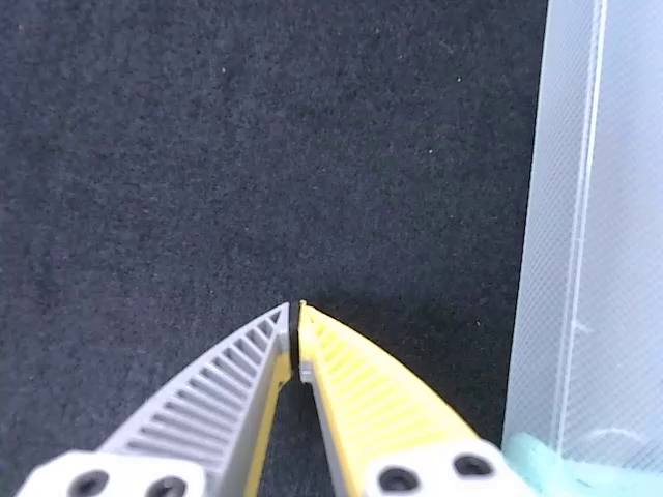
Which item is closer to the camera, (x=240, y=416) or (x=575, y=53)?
(x=240, y=416)

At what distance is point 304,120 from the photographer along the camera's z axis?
0.14 meters

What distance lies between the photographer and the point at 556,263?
0.14 metres

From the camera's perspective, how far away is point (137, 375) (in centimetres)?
13.0

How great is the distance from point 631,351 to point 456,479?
0.10 meters

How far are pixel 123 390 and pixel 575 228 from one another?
0.14 m

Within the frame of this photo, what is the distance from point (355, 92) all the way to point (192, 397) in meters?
0.10

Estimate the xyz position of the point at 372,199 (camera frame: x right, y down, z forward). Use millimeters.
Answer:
(15, -12, 136)

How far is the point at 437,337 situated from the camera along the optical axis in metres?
0.13

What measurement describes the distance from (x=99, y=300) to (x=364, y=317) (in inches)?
2.90

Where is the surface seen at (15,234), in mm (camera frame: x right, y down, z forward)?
(-84, -2, 131)

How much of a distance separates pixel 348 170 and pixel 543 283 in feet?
0.21

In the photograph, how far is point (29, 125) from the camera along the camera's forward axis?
0.13m

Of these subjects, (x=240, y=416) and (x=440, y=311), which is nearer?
(x=240, y=416)

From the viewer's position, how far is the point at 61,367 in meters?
0.13

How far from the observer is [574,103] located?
0.14 meters

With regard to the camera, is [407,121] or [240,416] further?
[407,121]

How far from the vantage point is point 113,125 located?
0.441 ft

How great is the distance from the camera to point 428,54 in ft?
0.46

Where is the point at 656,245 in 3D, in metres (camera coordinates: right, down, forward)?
(0.099, 0.001, 0.138)

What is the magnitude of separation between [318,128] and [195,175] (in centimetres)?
3.8
